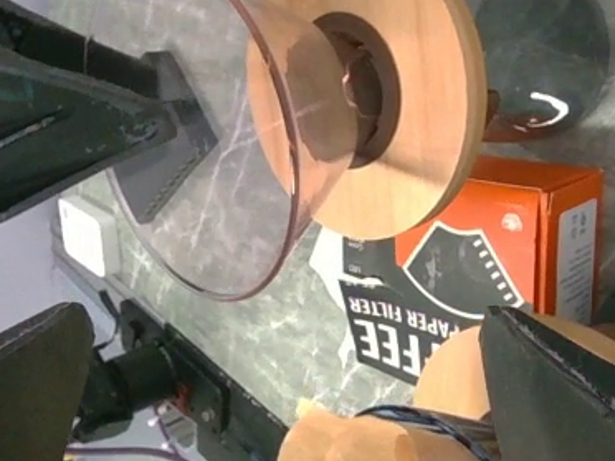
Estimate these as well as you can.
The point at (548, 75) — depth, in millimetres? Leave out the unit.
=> 364
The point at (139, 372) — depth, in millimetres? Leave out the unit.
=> 727
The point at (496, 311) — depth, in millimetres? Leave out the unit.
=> 137
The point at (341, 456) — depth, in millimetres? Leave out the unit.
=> 239
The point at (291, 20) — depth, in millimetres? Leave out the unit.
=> 244
